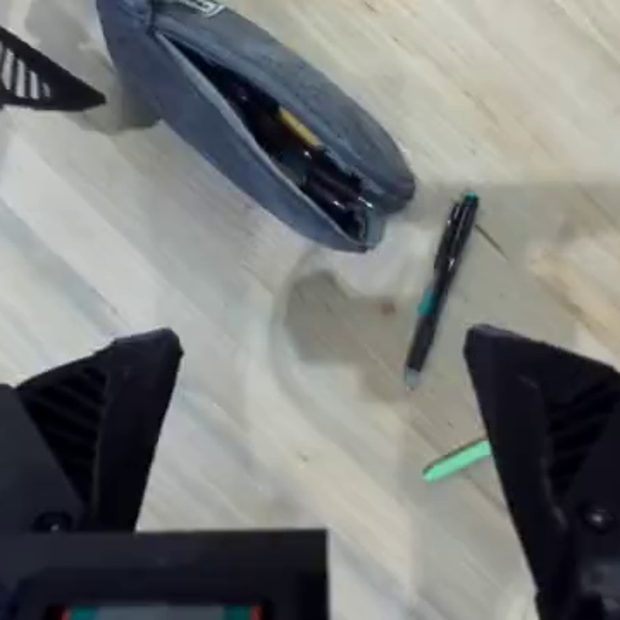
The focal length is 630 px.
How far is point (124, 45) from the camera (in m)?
0.38
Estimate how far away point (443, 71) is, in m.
0.43
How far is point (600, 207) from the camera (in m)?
0.42
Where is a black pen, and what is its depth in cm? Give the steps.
Position in the image: (460, 217)
Edges: (406, 385), (470, 192)
Span in pixels = √((470 − 406)² + (385 − 192)²) = 203 px
Physical span ≈ 14.3 cm
Depth = focal length × physical span / span in pixels = 630 × 14.3 / 203 = 44.4 cm
